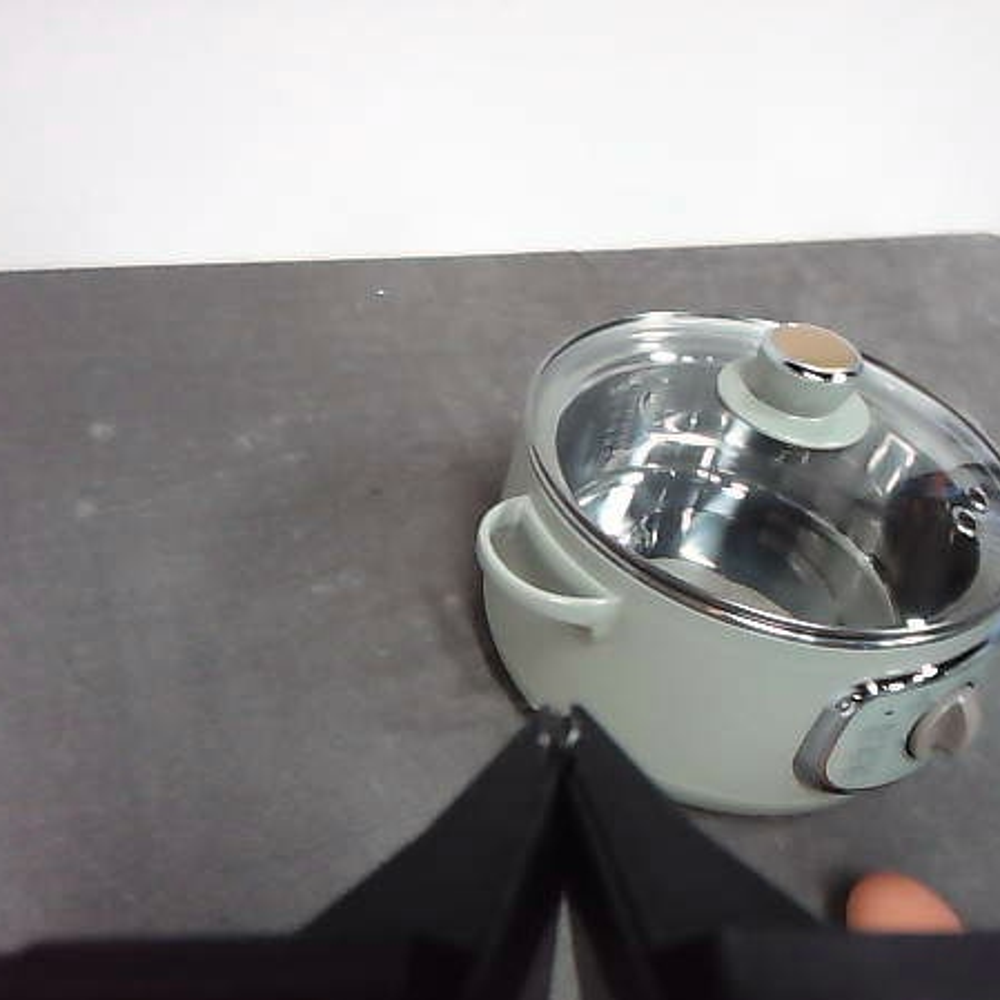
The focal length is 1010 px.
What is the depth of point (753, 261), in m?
0.953
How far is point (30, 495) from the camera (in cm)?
55.4
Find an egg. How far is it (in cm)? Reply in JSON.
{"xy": [887, 900], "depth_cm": 42.1}
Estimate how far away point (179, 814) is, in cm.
43.0
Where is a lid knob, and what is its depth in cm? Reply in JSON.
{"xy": [793, 388], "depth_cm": 42.5}
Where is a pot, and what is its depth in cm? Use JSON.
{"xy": [753, 546], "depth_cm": 57.1}
